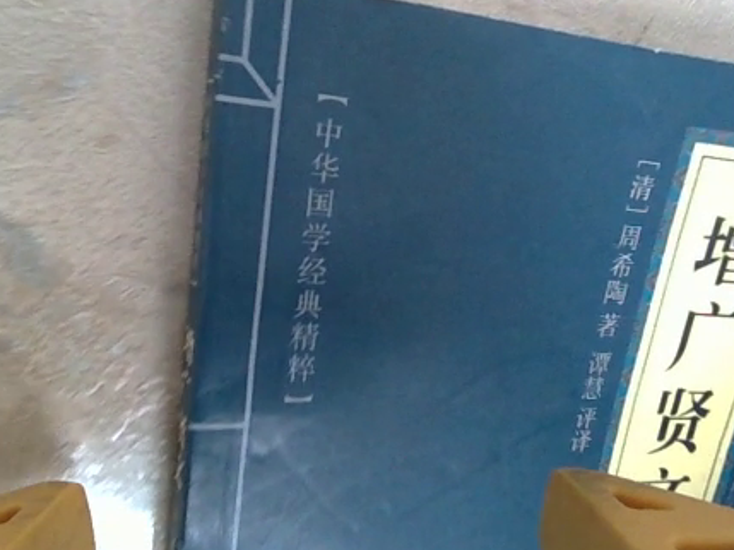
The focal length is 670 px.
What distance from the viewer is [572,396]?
12.8 cm

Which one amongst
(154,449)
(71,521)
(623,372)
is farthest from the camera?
(623,372)

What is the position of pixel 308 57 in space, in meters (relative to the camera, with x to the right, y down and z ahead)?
(-0.008, -0.031, 0.094)

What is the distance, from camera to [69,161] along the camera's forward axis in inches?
3.61

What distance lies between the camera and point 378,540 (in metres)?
0.119

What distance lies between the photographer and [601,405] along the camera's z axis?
131 mm

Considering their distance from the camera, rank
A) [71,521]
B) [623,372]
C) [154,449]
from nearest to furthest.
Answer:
[71,521], [154,449], [623,372]

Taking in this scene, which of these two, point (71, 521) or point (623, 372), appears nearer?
point (71, 521)

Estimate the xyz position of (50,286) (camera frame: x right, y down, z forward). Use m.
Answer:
(-0.047, 0.002, 0.094)

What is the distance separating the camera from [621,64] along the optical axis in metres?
0.114

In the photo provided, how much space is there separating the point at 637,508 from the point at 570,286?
0.047m

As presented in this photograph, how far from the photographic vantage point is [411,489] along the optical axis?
0.391ft

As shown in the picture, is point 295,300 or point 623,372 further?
point 623,372

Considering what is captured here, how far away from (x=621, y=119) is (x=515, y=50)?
0.078 ft

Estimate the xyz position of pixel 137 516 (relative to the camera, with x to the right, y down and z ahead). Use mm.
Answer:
(-38, 40, 109)

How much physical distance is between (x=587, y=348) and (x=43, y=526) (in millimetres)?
94

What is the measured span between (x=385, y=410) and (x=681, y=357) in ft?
0.205

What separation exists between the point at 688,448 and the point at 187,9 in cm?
12.8

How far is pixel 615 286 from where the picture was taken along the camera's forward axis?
0.125 m

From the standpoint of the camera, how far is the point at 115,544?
10.8 cm

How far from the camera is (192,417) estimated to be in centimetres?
10.1

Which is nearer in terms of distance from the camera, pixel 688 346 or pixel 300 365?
pixel 300 365

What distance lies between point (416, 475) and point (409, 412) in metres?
0.013
